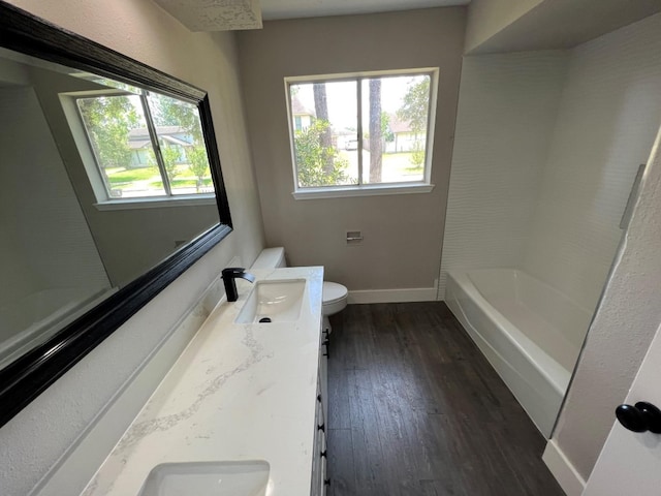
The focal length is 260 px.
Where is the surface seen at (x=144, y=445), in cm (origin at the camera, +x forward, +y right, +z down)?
(73, -52, 55)

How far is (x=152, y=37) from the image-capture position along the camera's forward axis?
1.03m

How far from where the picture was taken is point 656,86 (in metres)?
1.44

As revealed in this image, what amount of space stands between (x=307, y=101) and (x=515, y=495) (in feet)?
9.24

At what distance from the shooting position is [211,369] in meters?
0.98

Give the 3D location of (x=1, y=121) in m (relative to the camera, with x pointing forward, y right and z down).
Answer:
(0.52, -0.66, -0.25)

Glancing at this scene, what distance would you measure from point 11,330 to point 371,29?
2.48 metres

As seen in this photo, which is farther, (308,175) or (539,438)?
(308,175)

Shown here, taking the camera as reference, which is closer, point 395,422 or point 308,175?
point 395,422

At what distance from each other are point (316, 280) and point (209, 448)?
96 centimetres

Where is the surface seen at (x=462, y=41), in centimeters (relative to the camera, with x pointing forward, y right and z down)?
(196, 99, -155)

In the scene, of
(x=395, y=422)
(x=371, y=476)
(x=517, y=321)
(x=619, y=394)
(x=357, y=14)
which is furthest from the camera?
(x=517, y=321)

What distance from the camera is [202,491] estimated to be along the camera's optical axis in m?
0.65

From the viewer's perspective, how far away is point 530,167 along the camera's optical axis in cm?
223

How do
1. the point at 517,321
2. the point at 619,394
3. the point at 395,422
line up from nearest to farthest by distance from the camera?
the point at 619,394 → the point at 395,422 → the point at 517,321

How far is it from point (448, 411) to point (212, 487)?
147 centimetres

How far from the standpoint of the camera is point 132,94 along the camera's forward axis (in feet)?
3.01

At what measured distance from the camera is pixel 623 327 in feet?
3.02

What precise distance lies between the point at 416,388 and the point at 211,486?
58.3 inches

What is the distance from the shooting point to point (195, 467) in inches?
26.5

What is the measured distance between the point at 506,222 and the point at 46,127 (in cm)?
292

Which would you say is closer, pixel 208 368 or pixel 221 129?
pixel 208 368

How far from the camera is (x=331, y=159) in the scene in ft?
7.80
